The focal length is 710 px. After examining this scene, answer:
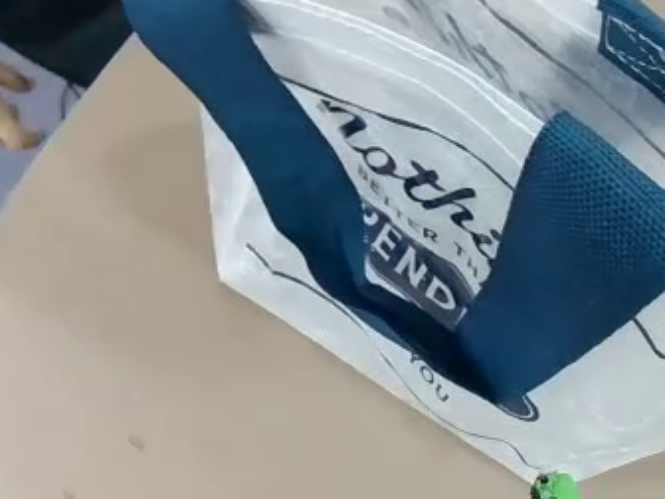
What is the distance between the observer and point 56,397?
17.56 inches

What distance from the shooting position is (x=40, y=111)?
1.45 meters

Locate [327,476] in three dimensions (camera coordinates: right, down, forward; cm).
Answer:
(-0.4, 13.3, 40.4)

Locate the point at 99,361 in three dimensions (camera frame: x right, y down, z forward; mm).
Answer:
(-154, 71, 449)

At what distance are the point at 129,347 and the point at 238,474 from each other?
11.0 centimetres

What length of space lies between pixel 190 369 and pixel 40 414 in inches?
4.45

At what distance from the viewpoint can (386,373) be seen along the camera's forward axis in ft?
1.30

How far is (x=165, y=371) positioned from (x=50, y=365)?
86 millimetres

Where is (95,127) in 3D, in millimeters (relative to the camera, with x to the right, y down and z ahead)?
(-174, -93, 506)

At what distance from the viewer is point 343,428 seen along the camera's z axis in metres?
0.41

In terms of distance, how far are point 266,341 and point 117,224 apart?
0.450ft

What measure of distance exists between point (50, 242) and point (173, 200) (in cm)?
9.6

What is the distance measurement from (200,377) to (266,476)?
7.5cm

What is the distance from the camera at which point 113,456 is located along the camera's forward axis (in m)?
0.43

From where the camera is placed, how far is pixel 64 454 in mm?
433

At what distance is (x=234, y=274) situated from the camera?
0.43 meters

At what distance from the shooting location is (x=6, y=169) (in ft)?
4.73

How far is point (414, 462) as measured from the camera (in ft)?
1.31
